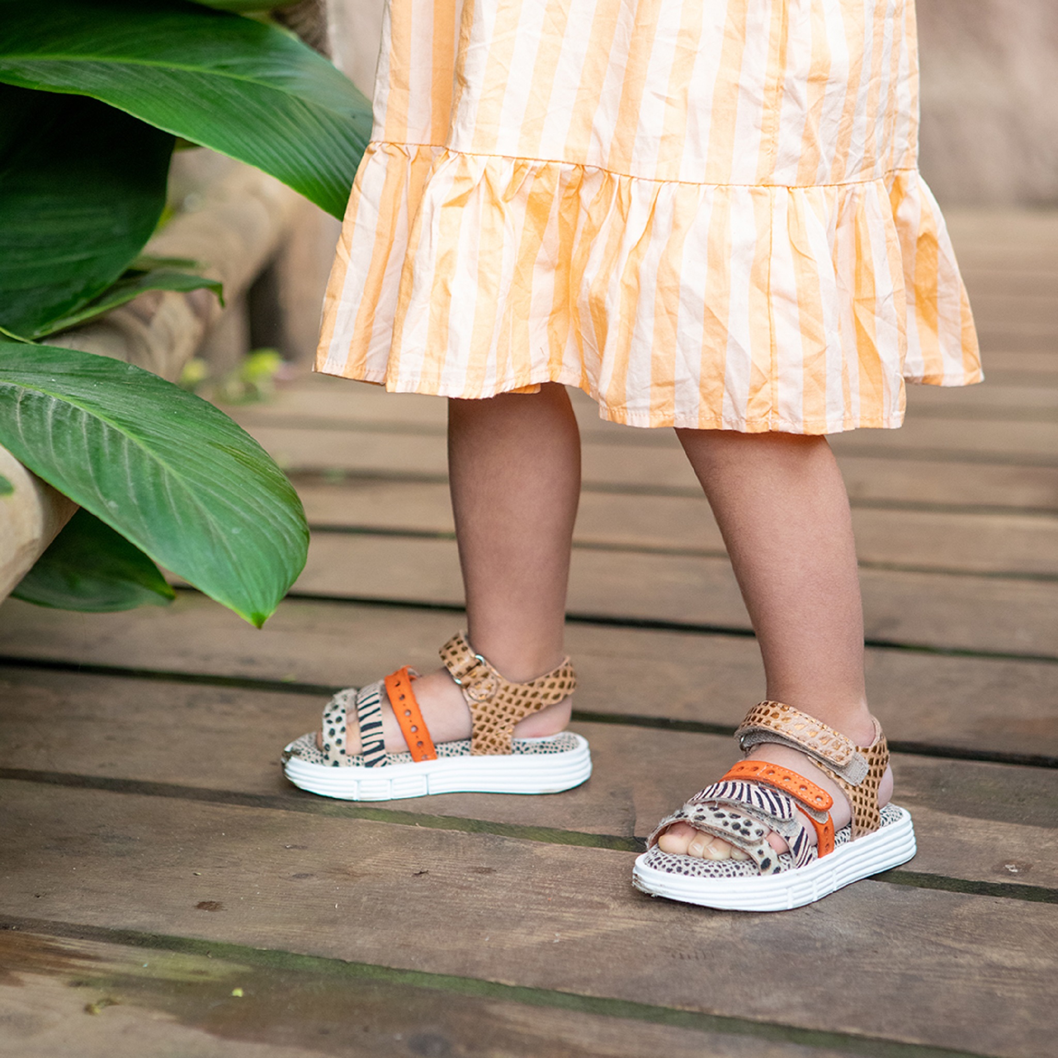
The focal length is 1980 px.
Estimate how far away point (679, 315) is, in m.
0.988
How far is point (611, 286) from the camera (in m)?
0.995
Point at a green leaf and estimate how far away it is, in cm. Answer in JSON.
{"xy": [134, 290], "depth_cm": 126.0}
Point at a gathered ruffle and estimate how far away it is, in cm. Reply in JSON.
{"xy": [646, 290], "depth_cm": 99.0}
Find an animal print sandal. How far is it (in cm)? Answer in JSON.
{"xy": [444, 759], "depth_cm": 114.1}
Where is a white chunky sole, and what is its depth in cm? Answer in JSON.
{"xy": [449, 775], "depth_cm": 113.6}
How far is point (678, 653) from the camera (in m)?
1.341
